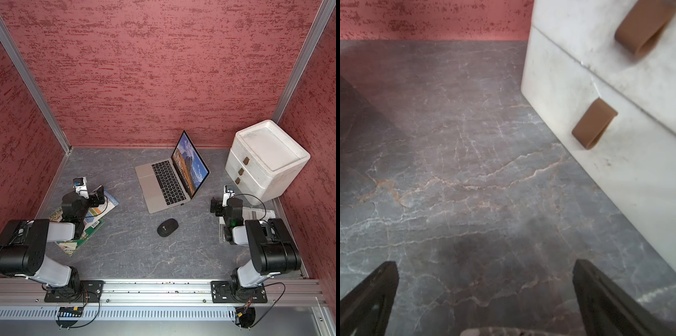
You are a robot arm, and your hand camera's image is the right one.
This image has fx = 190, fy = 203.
Input: how far to strafe and how far to raise or lower to aim at the white drawer box @ [653, 122]
Roughly is fine.
Output: 10 cm right and 6 cm up to line up with the white drawer box @ [653, 122].
Input: Quick check: fingertips to the white drawer box @ [653, 122], along the approach axis, how far? Roughly is fine.
Output: 5 cm from the fingertips.
